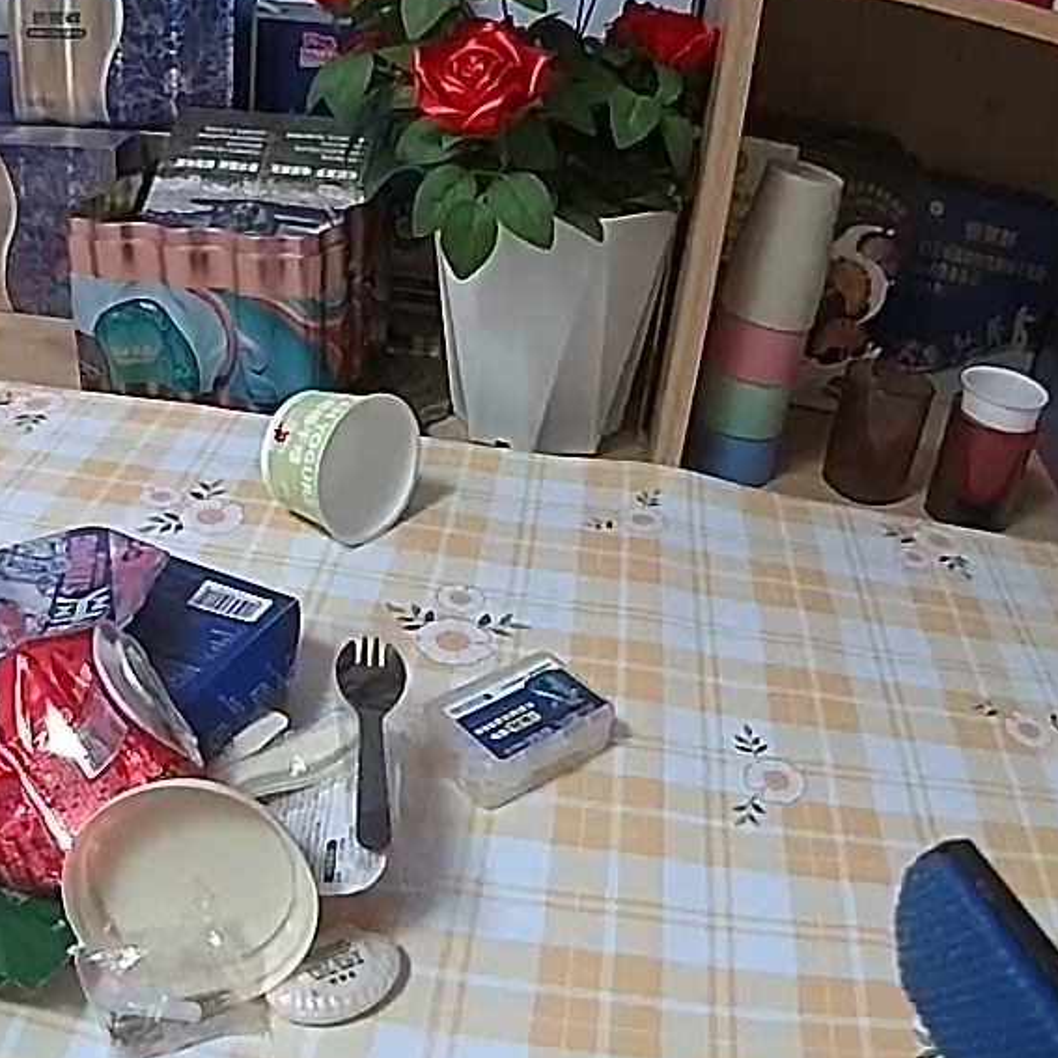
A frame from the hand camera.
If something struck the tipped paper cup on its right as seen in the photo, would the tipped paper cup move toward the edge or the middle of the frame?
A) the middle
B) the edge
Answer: B) the edge
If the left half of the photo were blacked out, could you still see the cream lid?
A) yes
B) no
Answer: B) no
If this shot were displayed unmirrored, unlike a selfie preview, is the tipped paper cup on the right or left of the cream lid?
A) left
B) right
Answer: B) right
